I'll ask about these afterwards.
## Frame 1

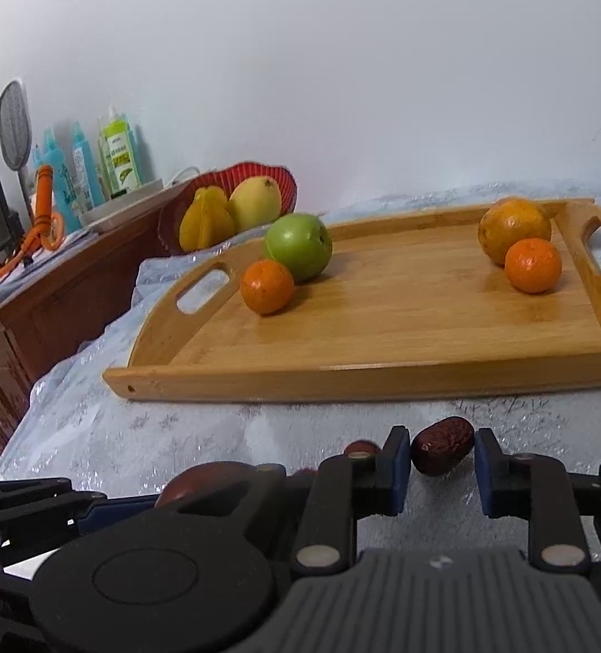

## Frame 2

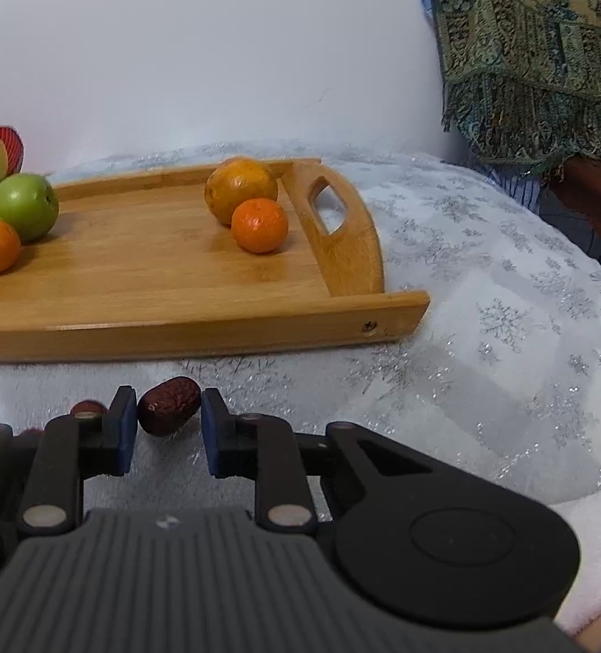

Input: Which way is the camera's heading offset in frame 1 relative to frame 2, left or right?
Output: left
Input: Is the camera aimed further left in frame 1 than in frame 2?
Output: yes
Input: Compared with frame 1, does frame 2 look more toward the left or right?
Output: right
